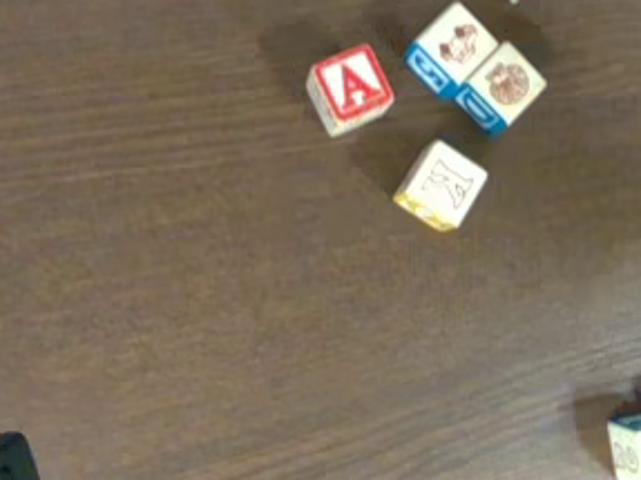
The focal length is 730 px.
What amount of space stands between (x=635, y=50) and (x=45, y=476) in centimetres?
37.0

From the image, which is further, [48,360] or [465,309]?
[465,309]

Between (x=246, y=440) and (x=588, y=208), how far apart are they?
0.696 ft

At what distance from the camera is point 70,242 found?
350 millimetres

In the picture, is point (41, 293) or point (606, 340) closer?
point (41, 293)

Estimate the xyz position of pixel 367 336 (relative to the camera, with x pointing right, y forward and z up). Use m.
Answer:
(0.024, 0.360, -0.047)

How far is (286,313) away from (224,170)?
0.249 feet

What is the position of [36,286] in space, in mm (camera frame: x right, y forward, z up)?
(-128, 347, -21)

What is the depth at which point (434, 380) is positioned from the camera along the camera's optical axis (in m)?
0.362

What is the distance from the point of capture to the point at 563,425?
0.367 meters

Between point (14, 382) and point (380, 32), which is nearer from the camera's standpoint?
point (14, 382)

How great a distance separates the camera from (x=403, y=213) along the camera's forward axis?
367 millimetres

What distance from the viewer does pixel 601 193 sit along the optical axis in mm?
380

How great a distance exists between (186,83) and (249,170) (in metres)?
0.052

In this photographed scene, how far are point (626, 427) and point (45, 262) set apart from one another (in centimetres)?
28.9

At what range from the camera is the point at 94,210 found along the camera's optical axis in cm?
35.2

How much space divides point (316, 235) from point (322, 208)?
0.045 ft

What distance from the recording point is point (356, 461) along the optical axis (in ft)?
1.164

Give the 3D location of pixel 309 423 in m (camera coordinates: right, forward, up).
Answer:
(-0.004, 0.354, -0.088)

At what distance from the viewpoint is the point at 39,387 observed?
1.125 ft

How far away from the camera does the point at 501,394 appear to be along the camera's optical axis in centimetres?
36.5
